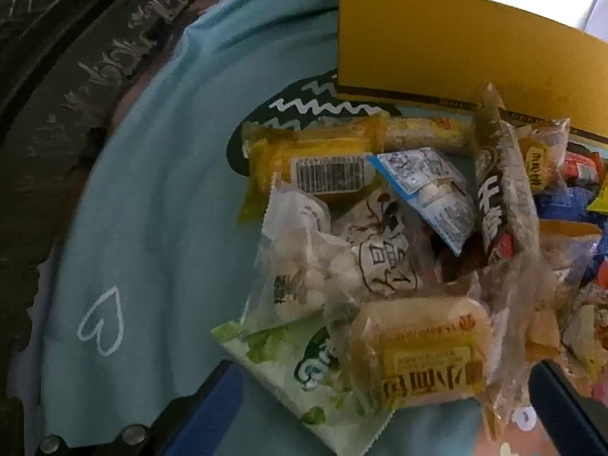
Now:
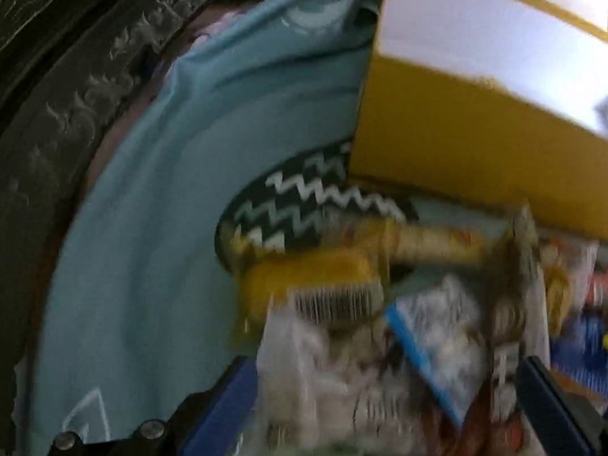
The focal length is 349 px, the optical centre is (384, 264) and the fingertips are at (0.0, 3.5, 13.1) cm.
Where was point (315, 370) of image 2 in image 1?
[318, 230]
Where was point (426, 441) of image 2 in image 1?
[432, 287]
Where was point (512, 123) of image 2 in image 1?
[476, 19]
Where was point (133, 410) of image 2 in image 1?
[148, 301]
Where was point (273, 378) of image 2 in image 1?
[279, 242]
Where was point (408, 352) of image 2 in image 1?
[395, 191]
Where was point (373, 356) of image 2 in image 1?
[371, 221]
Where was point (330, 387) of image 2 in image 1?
[333, 241]
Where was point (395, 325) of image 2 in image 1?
[380, 170]
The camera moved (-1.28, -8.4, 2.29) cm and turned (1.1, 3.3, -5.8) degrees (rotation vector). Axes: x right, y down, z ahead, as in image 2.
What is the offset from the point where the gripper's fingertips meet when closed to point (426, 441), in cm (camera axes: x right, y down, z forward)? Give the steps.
Same point in image 1: (432, 287)
Lens distortion: too large to triangulate
Depth by eye ≈ 16.8 cm
Right of the camera ≈ 2.2 cm
Down from the camera ≈ 9.4 cm
Offset = (right, down, depth) - fingertips = (2.2, 9.4, 16.8) - (0.0, 3.5, 13.1) = (2.2, 5.9, 3.7) cm
Would closing now pinch that exact spot? no
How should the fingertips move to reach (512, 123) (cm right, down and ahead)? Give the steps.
Same point in image 1: (476, 19)
Lens distortion: too large to triangulate
Depth by eye ≈ 17.7 cm
Right of the camera ≈ 7.2 cm
Down from the camera ≈ -8.0 cm
Offset = (right, down, depth) - fingertips = (7.2, -8.0, 17.7) - (0.0, 3.5, 13.1) = (7.2, -11.5, 4.6) cm
Would closing now pinch that exact spot? no
